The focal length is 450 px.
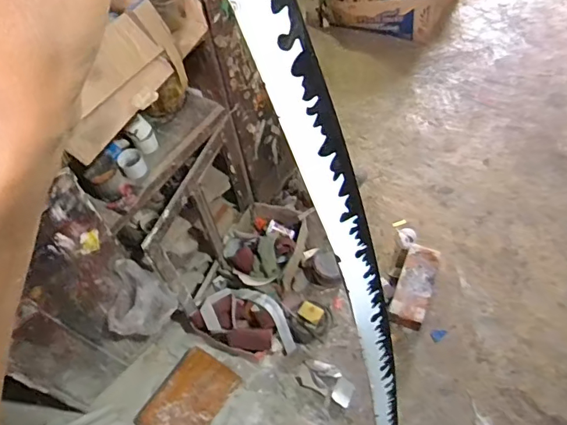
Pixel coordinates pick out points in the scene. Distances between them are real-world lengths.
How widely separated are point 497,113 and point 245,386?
179.5cm

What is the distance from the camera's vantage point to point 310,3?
2.649 m

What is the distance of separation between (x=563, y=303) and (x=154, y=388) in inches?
61.94

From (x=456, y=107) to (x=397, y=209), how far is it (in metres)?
0.713

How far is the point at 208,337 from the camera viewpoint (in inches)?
62.50

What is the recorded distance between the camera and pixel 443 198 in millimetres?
1997

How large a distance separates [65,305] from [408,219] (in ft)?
4.491

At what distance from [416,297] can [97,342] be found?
3.453ft

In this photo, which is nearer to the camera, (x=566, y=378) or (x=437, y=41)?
(x=566, y=378)

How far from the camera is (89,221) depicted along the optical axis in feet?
3.412

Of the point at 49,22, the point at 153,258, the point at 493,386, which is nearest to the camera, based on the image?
the point at 49,22

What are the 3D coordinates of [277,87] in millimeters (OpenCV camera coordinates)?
(-3, -57, 206)

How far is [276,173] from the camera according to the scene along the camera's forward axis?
186.5cm

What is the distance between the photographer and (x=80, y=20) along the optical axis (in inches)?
4.73

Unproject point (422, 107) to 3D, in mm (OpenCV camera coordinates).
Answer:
(706, -534, 2309)

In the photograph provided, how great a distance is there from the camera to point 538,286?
180.5 centimetres

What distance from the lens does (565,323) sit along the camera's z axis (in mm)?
1731

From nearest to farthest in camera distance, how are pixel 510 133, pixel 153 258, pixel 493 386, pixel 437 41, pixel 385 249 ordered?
pixel 153 258
pixel 493 386
pixel 385 249
pixel 510 133
pixel 437 41

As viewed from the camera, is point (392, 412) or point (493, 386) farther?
point (493, 386)

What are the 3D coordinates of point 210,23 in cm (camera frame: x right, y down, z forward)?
(-19.2, -49.6, 119.3)

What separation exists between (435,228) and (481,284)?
0.283 metres

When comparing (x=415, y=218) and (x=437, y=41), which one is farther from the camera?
(x=437, y=41)

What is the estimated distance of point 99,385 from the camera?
1404mm
